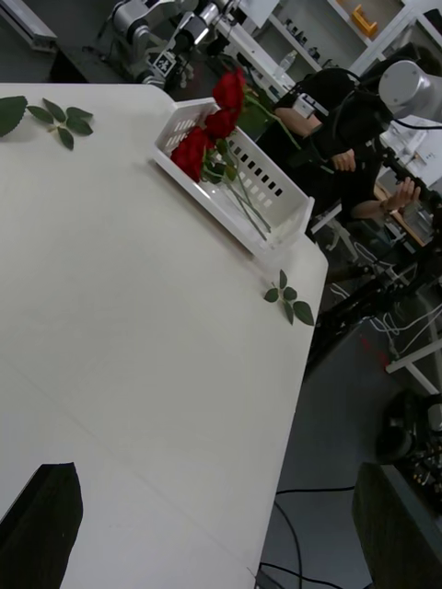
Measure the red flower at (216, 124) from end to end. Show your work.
True size ≈ 6.9 cm
Endpoints: (206, 127), (235, 121)
Size in pixels = √((235 − 206)² + (127 − 121)²) = 30 px
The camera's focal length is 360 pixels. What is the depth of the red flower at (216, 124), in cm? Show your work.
Depth = focal length × true size / size in pixels = 360 × 6.9 / 30 = 82.8 cm
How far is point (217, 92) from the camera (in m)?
0.783
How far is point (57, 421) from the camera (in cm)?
35.4
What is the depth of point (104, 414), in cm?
38.8
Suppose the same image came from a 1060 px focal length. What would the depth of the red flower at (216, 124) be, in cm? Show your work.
Depth = focal length × true size / size in pixels = 1060 × 6.9 / 30 = 243.8 cm
